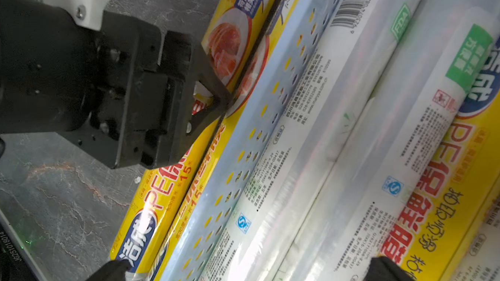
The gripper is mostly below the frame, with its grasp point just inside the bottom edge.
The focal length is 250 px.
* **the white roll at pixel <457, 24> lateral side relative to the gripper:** right
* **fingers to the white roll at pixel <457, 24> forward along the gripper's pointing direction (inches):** 4
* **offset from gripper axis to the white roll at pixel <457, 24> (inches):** right by 5 / up by 3
